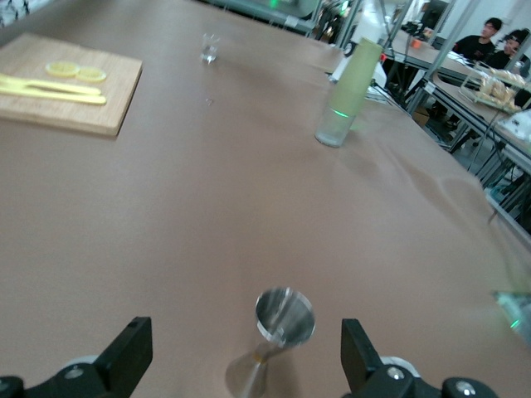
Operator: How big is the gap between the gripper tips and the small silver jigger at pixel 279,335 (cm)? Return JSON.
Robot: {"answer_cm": 12.4}
